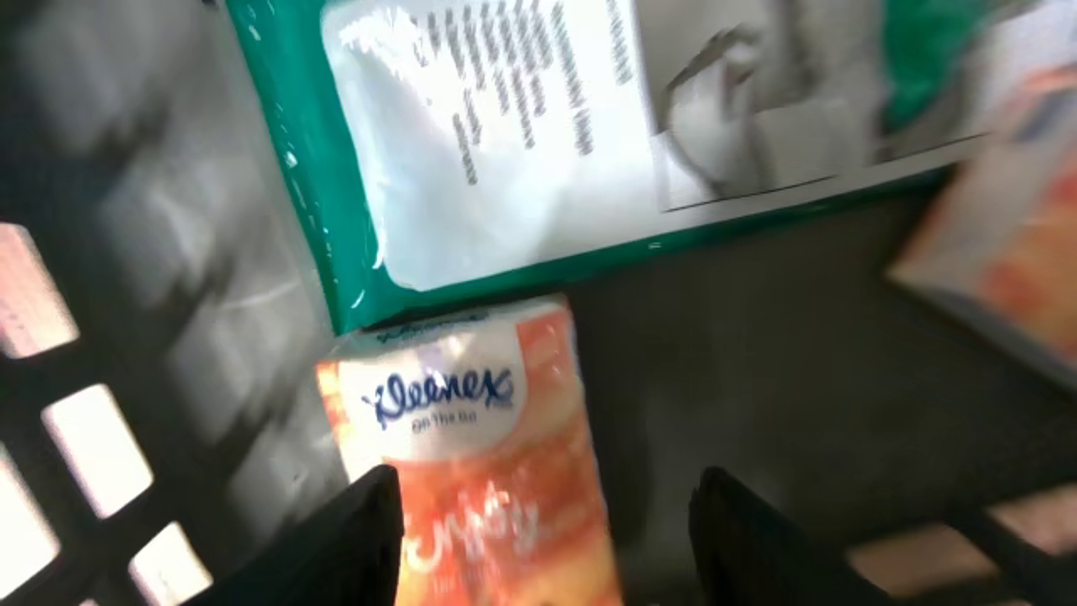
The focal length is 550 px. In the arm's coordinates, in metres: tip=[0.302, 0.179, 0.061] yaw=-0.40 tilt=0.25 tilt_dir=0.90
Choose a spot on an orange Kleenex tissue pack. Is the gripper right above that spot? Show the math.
Orange Kleenex tissue pack: pixel (463, 440)
Spot straight below the gripper: (533, 456)
Offset right in the picture: about -0.014 m
Offset up in the picture: about 0.005 m
Picture right, in the arm's axes = (cos(yaw), sin(yaw)) = (cos(-0.40), sin(-0.40)) = (0.921, -0.389)
Picture up, in the arm's axes = (-sin(yaw), cos(yaw)) = (0.389, 0.921)
Move = offset right * picture right + offset up * picture up = -0.014 * (0.921, -0.389) + 0.005 * (0.389, 0.921) = (-0.011, 0.010) m
New position = tip + move = (0.302, 0.179) + (-0.011, 0.010) = (0.291, 0.189) m
Distance to move = sqrt((-0.011)^2 + 0.010^2) = 0.015 m
Lined up (within 0.02 m)? 0.015 < 0.02, so yes
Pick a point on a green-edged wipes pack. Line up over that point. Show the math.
Green-edged wipes pack: pixel (556, 135)
Spot straight below the gripper: (533, 456)
Offset right in the picture: about 0.005 m
Offset up in the picture: about 0.063 m
Picture right, in the arm's axes = (cos(yaw), sin(yaw)) = (cos(-0.40), sin(-0.40)) = (0.921, -0.389)
Picture up, in the arm's axes = (-sin(yaw), cos(yaw)) = (0.389, 0.921)
Move = offset right * picture right + offset up * picture up = 0.005 * (0.921, -0.389) + 0.063 * (0.389, 0.921) = (0.029, 0.056) m
New position = tip + move = (0.302, 0.179) + (0.029, 0.056) = (0.331, 0.235) m
Distance to move = sqrt(0.029^2 + 0.056^2) = 0.063 m
Lined up to begin with (within 0.02 m)? 0.063 >= 0.02, so no
